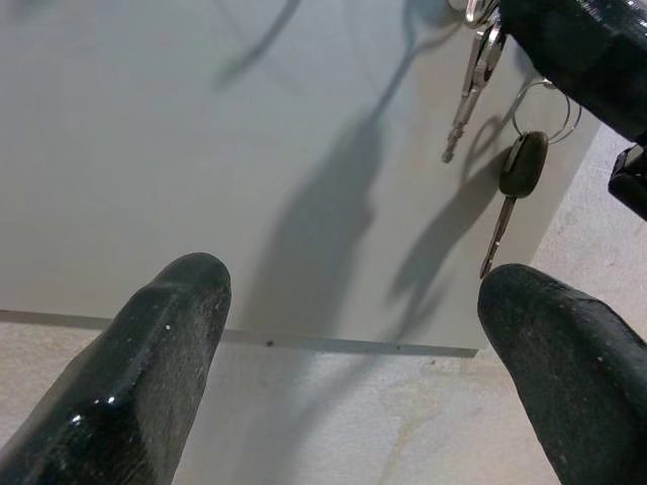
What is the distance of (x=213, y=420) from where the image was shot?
227 millimetres

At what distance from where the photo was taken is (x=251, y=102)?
16.4 cm

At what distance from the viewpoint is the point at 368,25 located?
0.547 ft

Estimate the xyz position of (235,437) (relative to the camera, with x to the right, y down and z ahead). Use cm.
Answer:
(-5.3, 11.2, 23.8)

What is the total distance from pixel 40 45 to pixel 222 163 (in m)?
0.07

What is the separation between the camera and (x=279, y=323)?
214 millimetres

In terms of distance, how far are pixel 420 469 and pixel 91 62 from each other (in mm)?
332

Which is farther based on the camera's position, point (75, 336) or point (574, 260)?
point (574, 260)

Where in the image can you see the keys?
[475,71]

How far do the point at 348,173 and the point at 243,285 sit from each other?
73 millimetres

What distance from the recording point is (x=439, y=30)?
17.8 cm

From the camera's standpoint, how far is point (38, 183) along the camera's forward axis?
0.15 m

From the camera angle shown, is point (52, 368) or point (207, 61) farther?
point (52, 368)

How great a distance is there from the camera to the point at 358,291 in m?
0.22

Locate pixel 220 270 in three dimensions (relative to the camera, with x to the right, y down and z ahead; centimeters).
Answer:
(-2.5, 0.6, 9.6)

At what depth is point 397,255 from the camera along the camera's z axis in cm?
22.0

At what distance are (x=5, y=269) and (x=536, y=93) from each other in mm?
252

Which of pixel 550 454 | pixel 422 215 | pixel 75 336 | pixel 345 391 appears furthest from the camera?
pixel 345 391
